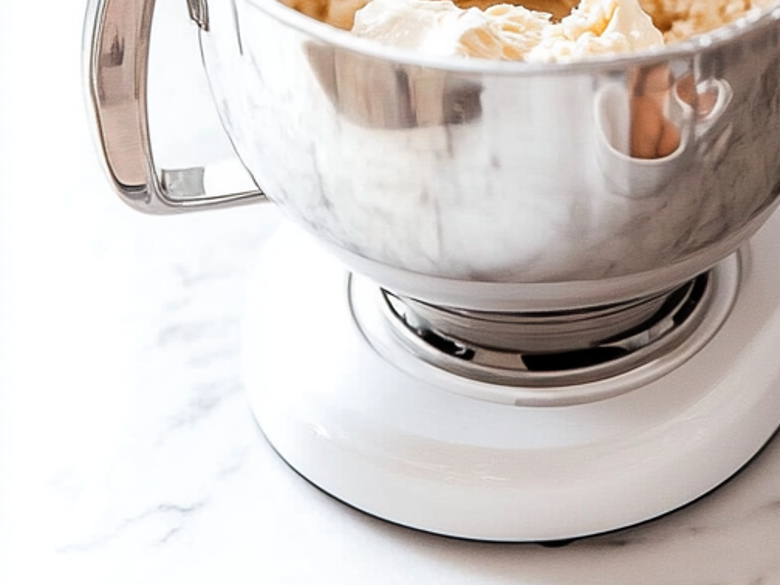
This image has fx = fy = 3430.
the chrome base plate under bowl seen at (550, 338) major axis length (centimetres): 10.8
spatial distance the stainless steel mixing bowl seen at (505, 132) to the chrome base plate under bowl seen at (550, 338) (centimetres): 11.9
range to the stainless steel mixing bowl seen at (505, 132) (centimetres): 96.9
